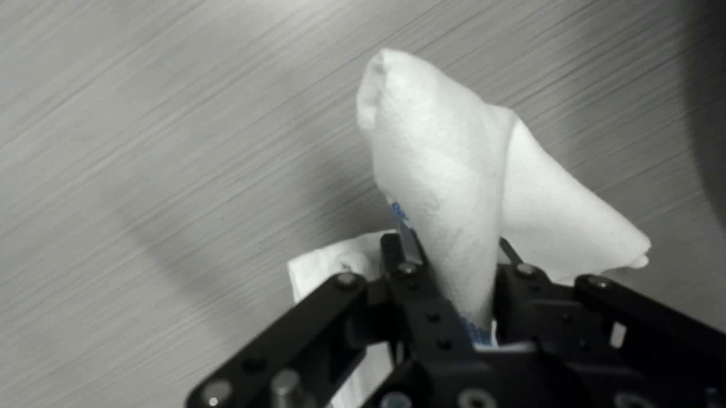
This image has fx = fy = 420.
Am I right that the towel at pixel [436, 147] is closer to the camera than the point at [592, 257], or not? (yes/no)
yes
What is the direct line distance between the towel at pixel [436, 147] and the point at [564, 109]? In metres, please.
0.092 metres
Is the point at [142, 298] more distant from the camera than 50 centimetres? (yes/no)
no
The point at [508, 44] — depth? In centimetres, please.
18.0 centimetres
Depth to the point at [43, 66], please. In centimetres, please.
19.1 centimetres
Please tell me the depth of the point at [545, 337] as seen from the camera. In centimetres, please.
9.4 centimetres
